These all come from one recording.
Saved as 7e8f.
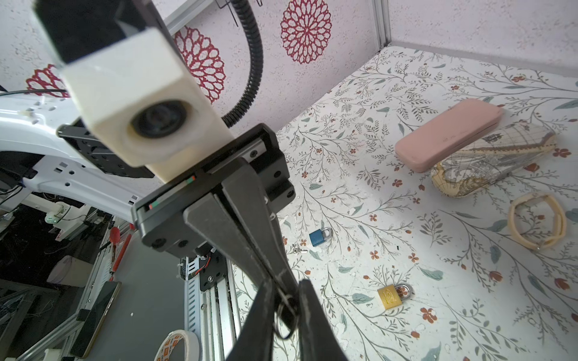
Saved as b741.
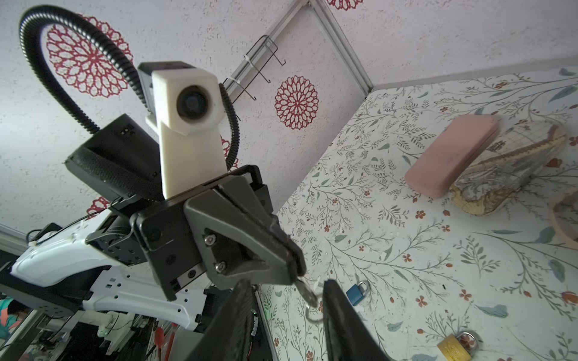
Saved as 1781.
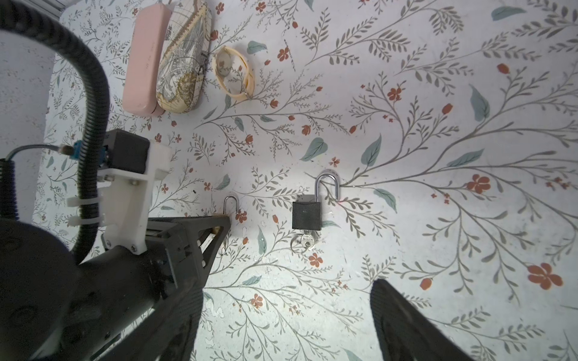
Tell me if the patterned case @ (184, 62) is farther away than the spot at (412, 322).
Yep.
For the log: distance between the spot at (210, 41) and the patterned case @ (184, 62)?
The Euclidean distance from the spot at (210, 41) to the patterned case @ (184, 62) measures 59 mm.
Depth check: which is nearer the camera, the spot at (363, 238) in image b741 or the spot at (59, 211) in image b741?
The spot at (363, 238) in image b741 and the spot at (59, 211) in image b741 differ in depth, and the closer of them is the spot at (363, 238) in image b741.
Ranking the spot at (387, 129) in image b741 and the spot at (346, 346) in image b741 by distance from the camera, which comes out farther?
Between the spot at (387, 129) in image b741 and the spot at (346, 346) in image b741, the one lying at greater depth is the spot at (387, 129) in image b741.
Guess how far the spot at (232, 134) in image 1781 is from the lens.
The z-distance from the camera to the spot at (232, 134) in image 1781 is 277 mm.
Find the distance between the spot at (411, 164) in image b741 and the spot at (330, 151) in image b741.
The direct distance between the spot at (411, 164) in image b741 and the spot at (330, 151) in image b741 works out to 290 mm.
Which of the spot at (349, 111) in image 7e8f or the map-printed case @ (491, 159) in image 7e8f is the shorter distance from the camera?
Between the map-printed case @ (491, 159) in image 7e8f and the spot at (349, 111) in image 7e8f, the nearer to the camera turns out to be the map-printed case @ (491, 159) in image 7e8f.
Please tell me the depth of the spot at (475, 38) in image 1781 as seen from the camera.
Looking through the camera, the spot at (475, 38) in image 1781 is about 186 mm away.
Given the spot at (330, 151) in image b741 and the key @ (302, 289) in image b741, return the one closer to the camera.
The spot at (330, 151) in image b741 and the key @ (302, 289) in image b741 differ in depth, and the closer of them is the key @ (302, 289) in image b741.
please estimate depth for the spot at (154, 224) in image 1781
The spot at (154, 224) in image 1781 appears at a camera distance of 186 mm.
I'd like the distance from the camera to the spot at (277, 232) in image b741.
The distance between the camera and the spot at (277, 232) in image b741 comes out to 110 mm.
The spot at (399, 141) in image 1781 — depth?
The image puts the spot at (399, 141) in image 1781 at a depth of 201 mm.
